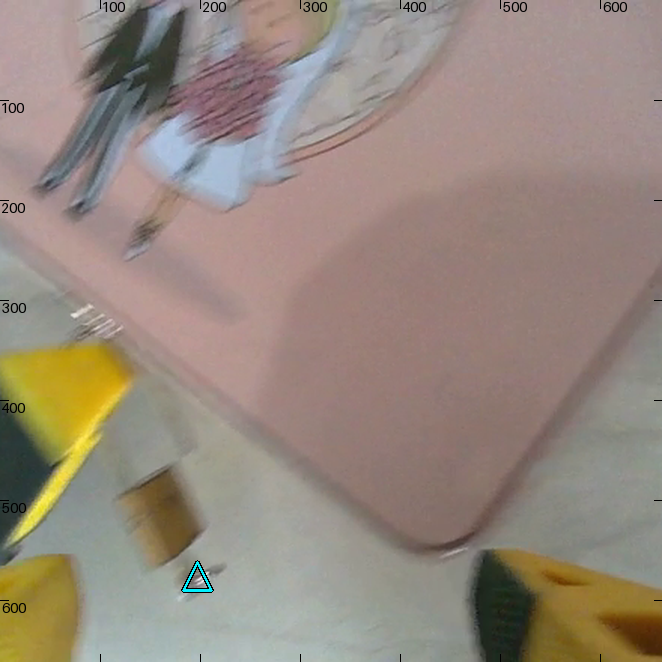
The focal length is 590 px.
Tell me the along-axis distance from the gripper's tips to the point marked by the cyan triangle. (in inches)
4.0
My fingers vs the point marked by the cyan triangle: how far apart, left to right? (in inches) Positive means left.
1.2
